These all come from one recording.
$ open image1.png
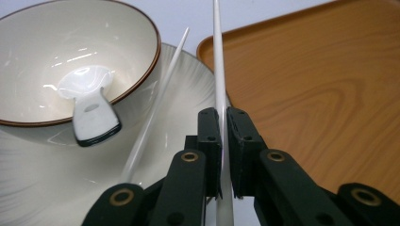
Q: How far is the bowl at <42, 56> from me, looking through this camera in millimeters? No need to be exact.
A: 151
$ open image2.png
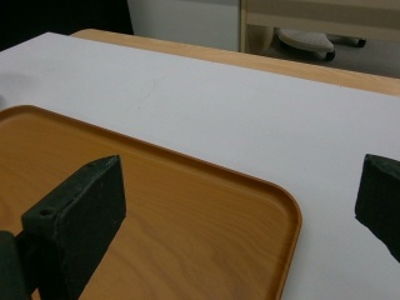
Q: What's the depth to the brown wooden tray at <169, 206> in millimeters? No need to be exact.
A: 237
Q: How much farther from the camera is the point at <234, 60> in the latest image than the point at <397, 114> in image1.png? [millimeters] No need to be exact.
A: 270
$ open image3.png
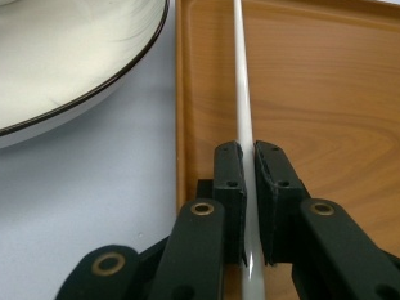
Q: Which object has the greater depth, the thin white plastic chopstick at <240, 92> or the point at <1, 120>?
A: thin white plastic chopstick at <240, 92>
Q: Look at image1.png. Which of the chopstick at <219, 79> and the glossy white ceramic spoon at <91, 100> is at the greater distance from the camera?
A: chopstick
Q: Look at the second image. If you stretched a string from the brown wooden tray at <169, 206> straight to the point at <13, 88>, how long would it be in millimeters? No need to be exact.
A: 347
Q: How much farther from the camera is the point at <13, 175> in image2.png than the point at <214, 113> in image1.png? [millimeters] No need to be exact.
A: 181
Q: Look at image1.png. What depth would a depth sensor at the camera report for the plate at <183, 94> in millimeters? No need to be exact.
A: 190
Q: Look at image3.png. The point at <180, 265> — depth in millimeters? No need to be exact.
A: 53
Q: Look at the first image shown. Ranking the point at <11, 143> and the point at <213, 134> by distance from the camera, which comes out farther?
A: point at <11, 143>
